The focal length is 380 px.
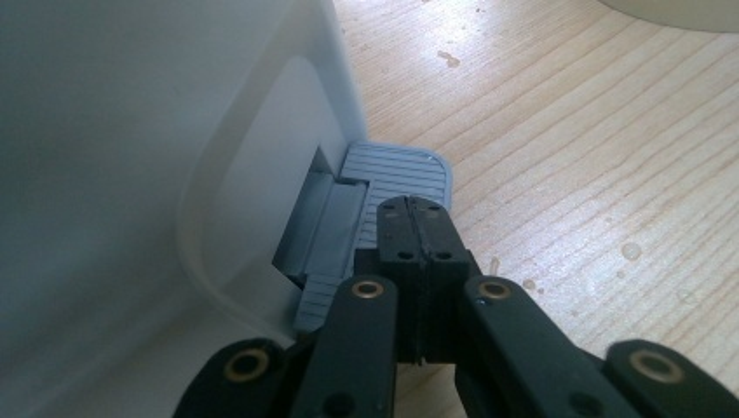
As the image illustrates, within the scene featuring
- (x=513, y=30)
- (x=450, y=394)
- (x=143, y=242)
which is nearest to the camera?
(x=143, y=242)

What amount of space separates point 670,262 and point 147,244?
132mm

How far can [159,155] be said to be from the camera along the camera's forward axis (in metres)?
0.06

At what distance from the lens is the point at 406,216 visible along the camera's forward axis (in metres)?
0.09

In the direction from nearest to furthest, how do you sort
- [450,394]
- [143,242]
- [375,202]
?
[143,242]
[450,394]
[375,202]

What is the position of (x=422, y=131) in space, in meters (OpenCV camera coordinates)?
(0.022, -0.032, 0.154)

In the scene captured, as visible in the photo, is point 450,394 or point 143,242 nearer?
point 143,242

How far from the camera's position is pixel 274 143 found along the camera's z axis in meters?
0.09

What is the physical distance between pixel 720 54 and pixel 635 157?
5.8cm

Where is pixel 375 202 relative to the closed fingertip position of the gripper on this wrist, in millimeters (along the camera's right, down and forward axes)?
(-8, -10, 12)

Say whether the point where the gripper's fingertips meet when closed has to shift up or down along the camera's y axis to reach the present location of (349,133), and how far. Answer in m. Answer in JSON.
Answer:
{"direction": "up", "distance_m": 0.035}

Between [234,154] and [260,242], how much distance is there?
2.8 cm

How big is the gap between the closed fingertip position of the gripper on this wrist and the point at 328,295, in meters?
0.03

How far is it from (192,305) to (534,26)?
0.18 m

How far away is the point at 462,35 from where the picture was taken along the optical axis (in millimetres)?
178

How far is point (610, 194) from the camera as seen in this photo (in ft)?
0.40

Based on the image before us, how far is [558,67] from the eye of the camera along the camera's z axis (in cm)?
15.5

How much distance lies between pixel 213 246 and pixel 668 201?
5.20 inches

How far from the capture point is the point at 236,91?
0.07 m

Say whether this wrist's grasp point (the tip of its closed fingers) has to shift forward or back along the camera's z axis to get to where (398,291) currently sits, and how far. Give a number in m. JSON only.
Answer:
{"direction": "back", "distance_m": 0.044}

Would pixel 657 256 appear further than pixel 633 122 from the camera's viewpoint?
No

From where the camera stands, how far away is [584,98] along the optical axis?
0.14 metres

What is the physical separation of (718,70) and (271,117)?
0.16 metres

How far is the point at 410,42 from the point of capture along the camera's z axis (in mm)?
185

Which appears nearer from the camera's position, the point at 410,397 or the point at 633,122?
the point at 410,397

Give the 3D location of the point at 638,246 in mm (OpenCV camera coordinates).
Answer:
(81, 11, 112)

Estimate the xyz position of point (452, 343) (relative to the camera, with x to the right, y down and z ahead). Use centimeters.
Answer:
(1.7, 2.8, 7.8)
